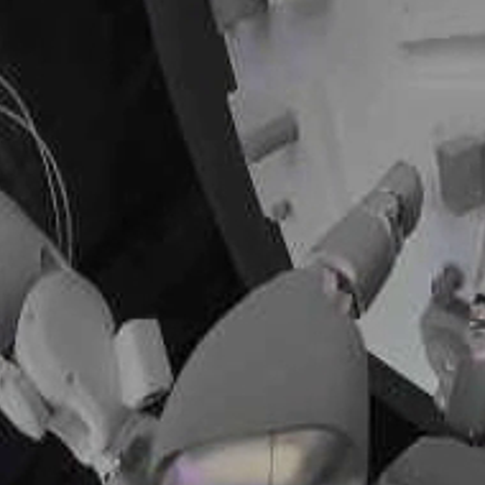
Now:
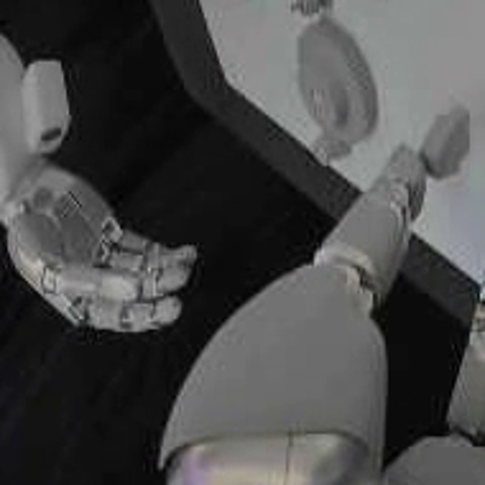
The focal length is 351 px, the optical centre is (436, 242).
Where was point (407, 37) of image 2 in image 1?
out of view
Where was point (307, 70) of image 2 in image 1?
[434, 343]
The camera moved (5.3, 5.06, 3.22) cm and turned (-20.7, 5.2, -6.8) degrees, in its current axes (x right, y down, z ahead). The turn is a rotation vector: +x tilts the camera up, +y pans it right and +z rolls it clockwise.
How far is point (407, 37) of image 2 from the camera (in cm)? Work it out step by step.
In image 1: out of view, so can't triangulate
Depth ≈ 15.1 cm
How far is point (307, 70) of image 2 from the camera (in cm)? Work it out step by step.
In image 1: (434, 343)
Lens distortion: too large to triangulate
Depth ≈ 18.9 cm
